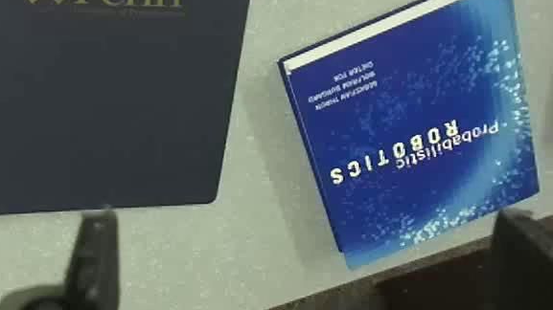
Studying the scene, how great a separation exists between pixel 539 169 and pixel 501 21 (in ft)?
0.69

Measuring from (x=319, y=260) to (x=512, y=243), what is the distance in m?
0.64

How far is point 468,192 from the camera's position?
766 millimetres

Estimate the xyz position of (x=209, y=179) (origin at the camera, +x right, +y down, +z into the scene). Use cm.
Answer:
(-6.7, 2.4, 69.1)

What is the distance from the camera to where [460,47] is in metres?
0.68

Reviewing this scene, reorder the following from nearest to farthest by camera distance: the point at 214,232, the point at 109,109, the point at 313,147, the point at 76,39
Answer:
the point at 76,39 < the point at 109,109 < the point at 313,147 < the point at 214,232

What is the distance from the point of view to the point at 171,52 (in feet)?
2.01

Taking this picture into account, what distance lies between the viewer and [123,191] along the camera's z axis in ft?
2.16

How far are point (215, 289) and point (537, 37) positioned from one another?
412 millimetres

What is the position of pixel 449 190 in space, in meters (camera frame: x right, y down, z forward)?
(0.173, 0.037, 0.756)

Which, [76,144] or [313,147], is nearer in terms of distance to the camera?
[76,144]

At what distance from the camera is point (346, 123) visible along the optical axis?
2.227 feet

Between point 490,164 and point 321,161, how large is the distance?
0.605 ft

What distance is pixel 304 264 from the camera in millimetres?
785

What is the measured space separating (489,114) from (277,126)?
207 millimetres

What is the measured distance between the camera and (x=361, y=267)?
790mm

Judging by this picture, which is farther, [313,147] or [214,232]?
[214,232]

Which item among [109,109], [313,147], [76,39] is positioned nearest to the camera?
[76,39]

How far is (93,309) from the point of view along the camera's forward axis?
12.0 centimetres

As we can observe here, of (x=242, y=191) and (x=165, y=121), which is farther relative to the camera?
(x=242, y=191)

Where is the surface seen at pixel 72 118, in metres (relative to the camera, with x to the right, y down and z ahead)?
(-0.180, -0.033, 0.601)

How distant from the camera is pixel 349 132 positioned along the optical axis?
2.241 feet

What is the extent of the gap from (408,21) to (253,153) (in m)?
0.19
